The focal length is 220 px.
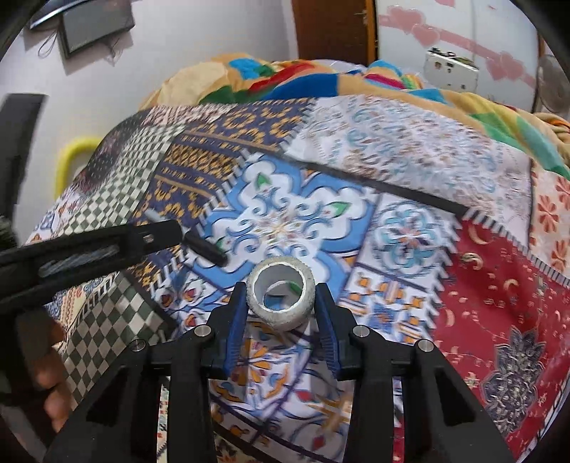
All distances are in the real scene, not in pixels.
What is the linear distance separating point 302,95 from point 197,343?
0.285 metres

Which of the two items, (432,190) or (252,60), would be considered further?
(252,60)

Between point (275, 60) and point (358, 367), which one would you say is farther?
point (275, 60)

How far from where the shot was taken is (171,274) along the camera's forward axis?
0.558 feet

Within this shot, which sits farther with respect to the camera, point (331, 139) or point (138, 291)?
point (331, 139)

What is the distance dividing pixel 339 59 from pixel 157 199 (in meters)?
2.469

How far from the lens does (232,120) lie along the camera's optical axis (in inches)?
9.92

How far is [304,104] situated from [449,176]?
0.589ft

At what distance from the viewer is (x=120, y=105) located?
2.584 ft

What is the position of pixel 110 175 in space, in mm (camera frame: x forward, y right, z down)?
(317, -320, -116)

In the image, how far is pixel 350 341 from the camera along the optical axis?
0.242 feet

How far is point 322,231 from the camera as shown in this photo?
0.556ft

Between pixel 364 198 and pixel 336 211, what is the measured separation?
1.05 inches

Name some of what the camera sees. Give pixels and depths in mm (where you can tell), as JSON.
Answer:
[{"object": "marker", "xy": [204, 248], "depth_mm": 176}, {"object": "white wardrobe", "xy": [459, 35]}, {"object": "white tape roll", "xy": [281, 293], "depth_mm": 136}, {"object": "crumpled colourful blanket", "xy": [320, 79], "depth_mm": 231}, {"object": "wooden door", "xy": [331, 32]}]

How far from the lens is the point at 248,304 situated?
0.351 feet

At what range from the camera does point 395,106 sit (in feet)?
0.550

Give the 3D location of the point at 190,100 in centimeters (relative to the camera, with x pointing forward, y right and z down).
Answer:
(34.9, -17.4, -26.6)

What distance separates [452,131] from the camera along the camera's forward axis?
0.464 feet
